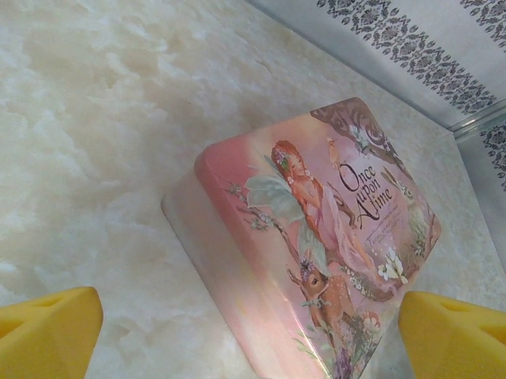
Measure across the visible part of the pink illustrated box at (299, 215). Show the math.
Actual size ≈ 17.6 cm
Edge pixels: (252, 132), (375, 347)
Size in the image = √((375 − 252)² + (347 − 132)²) = 248 px
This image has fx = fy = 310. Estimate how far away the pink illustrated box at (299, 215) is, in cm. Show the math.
Distance from the camera = focal length × actual size / size in the image = 310 × 17.6 / 248 = 22.0 cm
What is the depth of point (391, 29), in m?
0.56
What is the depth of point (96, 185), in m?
0.23
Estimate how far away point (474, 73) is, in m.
0.66
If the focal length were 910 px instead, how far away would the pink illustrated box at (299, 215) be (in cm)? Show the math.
Distance from the camera = focal length × actual size / size in the image = 910 × 17.6 / 248 = 64.6 cm
